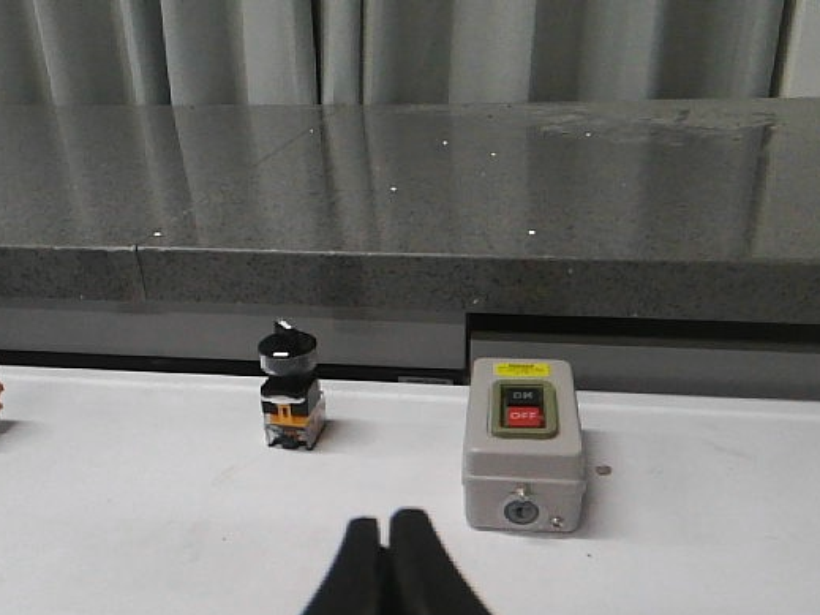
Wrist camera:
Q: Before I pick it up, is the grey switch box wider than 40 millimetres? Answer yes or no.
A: Yes
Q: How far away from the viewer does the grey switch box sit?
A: Approx. 372 millimetres
